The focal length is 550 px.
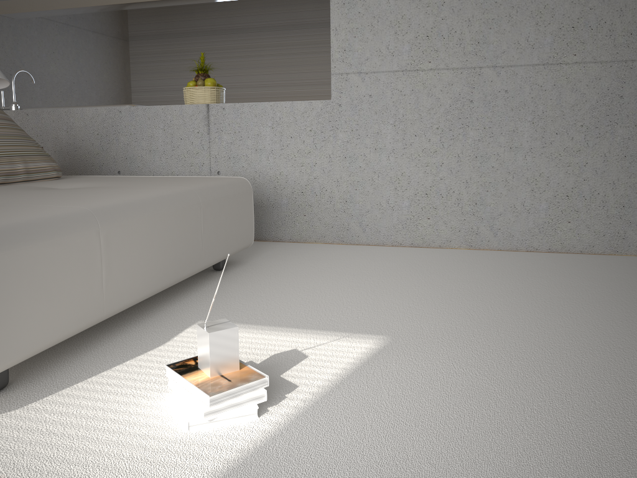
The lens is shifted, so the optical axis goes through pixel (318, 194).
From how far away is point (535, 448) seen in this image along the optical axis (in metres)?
1.33

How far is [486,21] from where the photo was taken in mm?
3491

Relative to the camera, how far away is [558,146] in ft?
11.3

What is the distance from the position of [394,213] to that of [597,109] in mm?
1416

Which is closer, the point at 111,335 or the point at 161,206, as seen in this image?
the point at 111,335

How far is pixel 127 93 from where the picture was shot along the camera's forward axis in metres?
8.73

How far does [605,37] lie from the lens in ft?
10.9

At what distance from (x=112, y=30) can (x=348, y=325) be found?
24.8 feet

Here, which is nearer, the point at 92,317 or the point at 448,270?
the point at 92,317

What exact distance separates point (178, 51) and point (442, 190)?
613 cm

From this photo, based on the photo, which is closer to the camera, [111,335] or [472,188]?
[111,335]

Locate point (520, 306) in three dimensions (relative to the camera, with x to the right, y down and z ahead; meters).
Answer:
(0.89, 0.49, 2.43)

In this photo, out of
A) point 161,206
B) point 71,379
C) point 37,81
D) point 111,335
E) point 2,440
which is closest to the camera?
point 2,440

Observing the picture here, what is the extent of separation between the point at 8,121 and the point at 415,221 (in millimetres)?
2634

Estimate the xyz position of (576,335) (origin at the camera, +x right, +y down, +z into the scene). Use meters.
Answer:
(0.97, 0.53, 2.07)

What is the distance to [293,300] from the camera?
256 centimetres

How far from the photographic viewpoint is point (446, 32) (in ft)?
11.7

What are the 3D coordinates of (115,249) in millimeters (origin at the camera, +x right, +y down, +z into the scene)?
(-765, 204, 2071)

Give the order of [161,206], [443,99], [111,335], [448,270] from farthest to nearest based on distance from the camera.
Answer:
1. [443,99]
2. [448,270]
3. [161,206]
4. [111,335]

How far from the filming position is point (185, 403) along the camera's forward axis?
59.9 inches

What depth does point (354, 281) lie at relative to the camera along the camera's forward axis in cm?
289

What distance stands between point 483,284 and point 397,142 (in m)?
1.27

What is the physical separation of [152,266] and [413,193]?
197cm
